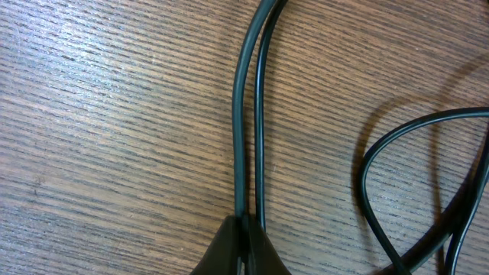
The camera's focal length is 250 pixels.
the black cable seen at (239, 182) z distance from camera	9.5 cm.
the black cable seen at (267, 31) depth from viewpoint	9.3 cm.
